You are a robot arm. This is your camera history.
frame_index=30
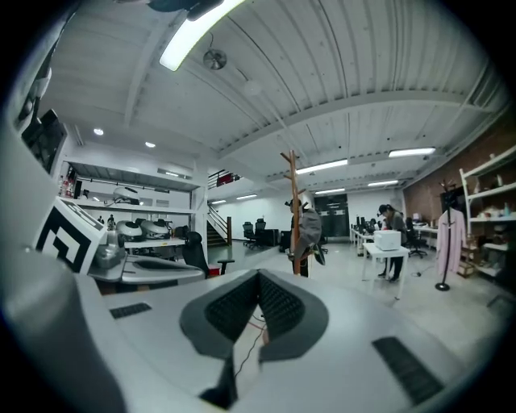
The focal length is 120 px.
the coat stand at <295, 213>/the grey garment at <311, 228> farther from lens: the coat stand
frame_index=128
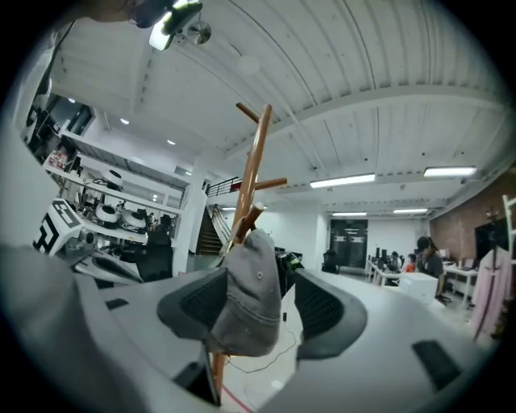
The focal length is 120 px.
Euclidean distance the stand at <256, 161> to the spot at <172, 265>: 1.50 m
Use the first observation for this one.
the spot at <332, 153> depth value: 2.59 m
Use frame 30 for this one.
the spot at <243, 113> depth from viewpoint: 1.56 m
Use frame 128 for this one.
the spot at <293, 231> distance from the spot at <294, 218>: 0.48 m
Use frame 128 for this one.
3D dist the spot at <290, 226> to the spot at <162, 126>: 4.68 m
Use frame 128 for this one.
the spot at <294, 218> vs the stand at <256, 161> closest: the stand at <256, 161>
